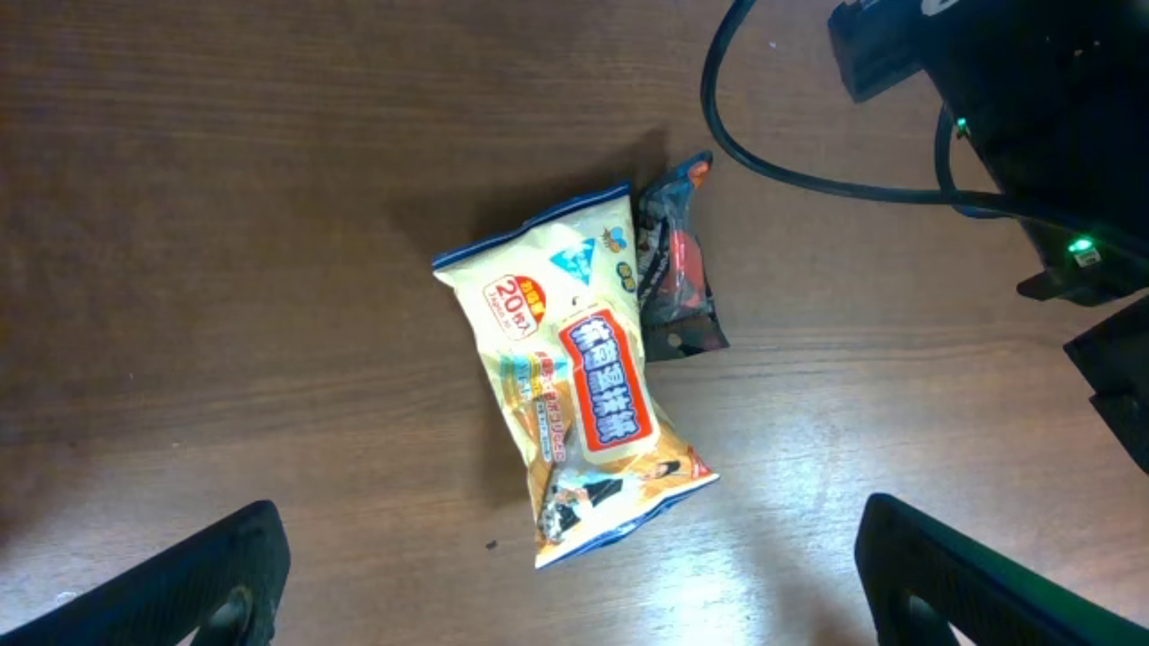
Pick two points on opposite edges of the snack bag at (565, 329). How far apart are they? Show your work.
True span ≈ 20.8 cm
Opposite edges: (528, 221), (634, 528)
Span in pixels = √((634 - 528)² + (528 - 221)²) = 325 px
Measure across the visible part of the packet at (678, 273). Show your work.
True span ≈ 12.5 cm
Opposite edges: (670, 170), (686, 356)
Span in pixels = √((686 - 670)² + (356 - 170)²) = 187 px
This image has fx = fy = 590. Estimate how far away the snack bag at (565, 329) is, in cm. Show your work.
Depth = focal length × true span / span in pixels = 590 × 20.8 / 325 = 37.8 cm
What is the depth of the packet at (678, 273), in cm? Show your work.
Depth = focal length × true span / span in pixels = 590 × 12.5 / 187 = 39.4 cm
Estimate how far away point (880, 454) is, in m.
0.48
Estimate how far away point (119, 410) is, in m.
0.33
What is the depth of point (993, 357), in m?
0.50
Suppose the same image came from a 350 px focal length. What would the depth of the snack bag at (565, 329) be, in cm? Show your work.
Depth = focal length × true span / span in pixels = 350 × 20.8 / 325 = 22.4 cm
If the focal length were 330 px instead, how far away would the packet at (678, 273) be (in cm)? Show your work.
Depth = focal length × true span / span in pixels = 330 × 12.5 / 187 = 22.1 cm
